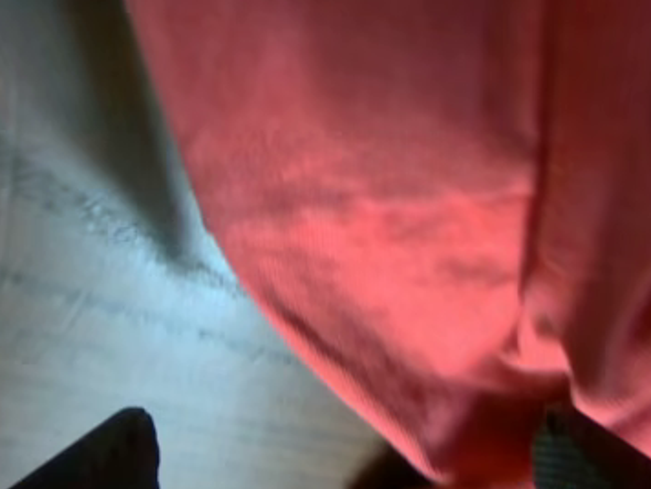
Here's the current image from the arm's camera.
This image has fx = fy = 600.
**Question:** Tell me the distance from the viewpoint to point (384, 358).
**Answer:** Estimated at 12.4 centimeters.

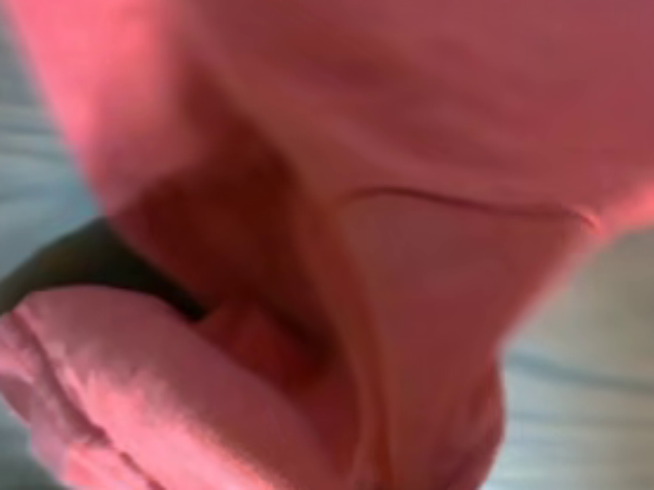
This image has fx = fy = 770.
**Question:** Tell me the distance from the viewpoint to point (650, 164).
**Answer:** Estimated at 24.5 centimeters.

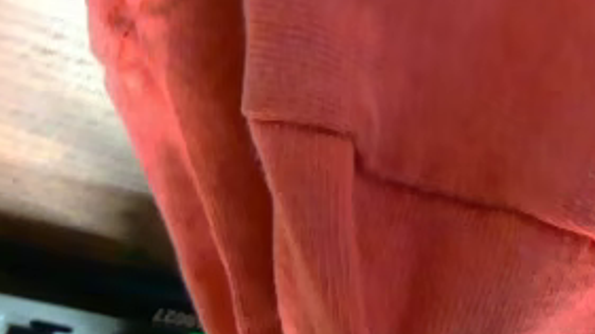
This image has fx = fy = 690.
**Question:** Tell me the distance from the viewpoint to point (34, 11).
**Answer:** Estimated at 21.8 centimeters.

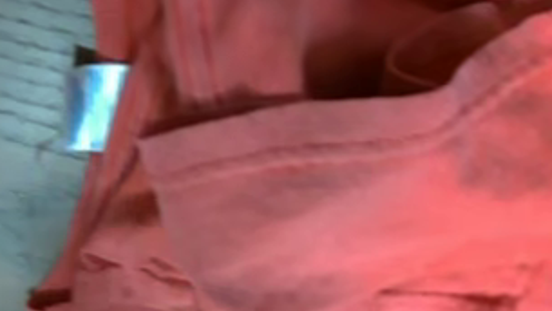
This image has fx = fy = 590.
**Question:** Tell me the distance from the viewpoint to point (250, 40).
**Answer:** Estimated at 19.1 centimeters.

